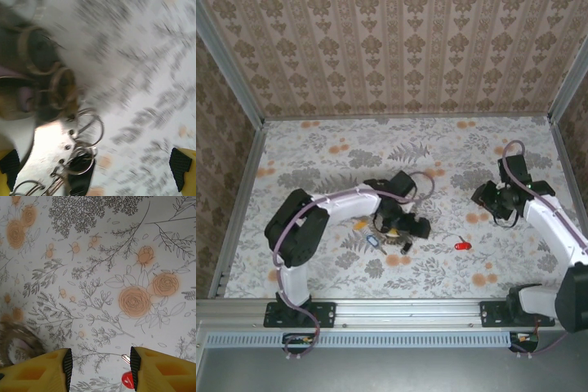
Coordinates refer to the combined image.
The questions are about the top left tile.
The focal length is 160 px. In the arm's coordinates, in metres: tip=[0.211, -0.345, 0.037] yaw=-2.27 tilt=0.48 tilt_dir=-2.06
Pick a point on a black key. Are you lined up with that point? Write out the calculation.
Black key: at (82, 180)
Spot straight below the gripper: (79, 137)
Error right in the picture ~ -0.001 m
Error up in the picture ~ -0.040 m
Picture right, in the arm's axes = (cos(yaw), sin(yaw)) = (cos(-2.27), sin(-2.27)) = (-0.644, -0.765)
Picture up, in the arm's axes = (-sin(yaw), cos(yaw)) = (0.765, -0.644)
Move = error right * picture right + error up * picture up = -0.001 * (-0.644, -0.765) + (-0.040) * (0.765, -0.644) = (-0.030, 0.027) m
Target = tip + move = (0.211, -0.345) + (-0.030, 0.027) = (0.181, -0.318) m
Length of the move = sqrt((-0.030)**2 + 0.027**2) = 0.040 m
Lined up (within 0.02 m)? 0.040 >= 0.02, so no
